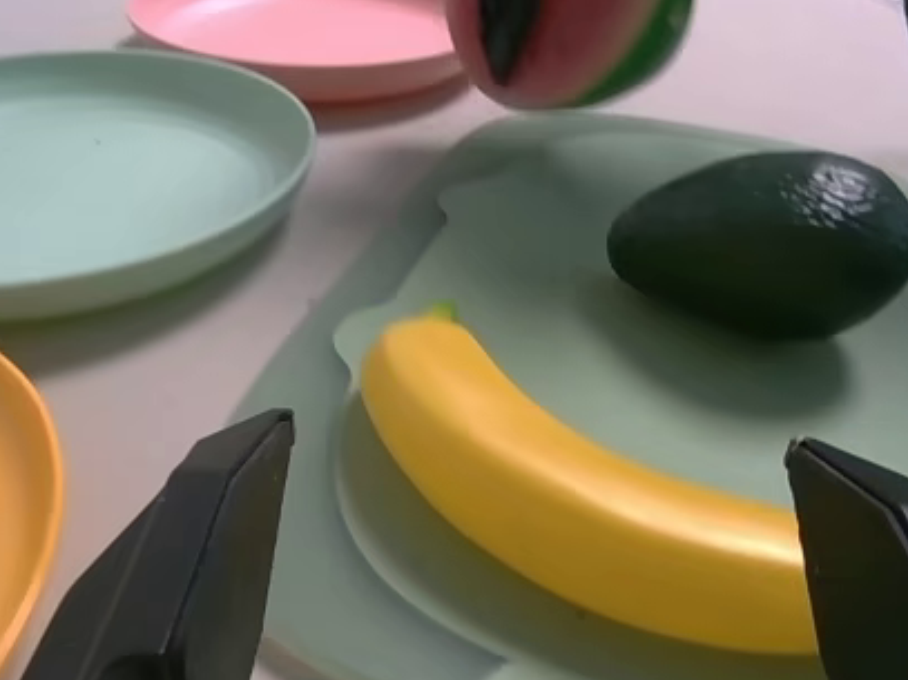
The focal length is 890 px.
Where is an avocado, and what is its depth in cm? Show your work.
Location: (764, 244)
Opposite edges: (764, 154), (764, 337)
Size in pixels = 337 − 154 = 183 px
Real size ≈ 5.3 cm
Distance = focal length × real size / size in pixels = 890 × 5.3 / 183 = 25.8 cm
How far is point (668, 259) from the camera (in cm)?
26.7
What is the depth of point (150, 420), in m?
0.242
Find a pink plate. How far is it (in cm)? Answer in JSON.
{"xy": [342, 27], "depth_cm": 48.5}
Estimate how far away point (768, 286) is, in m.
0.252
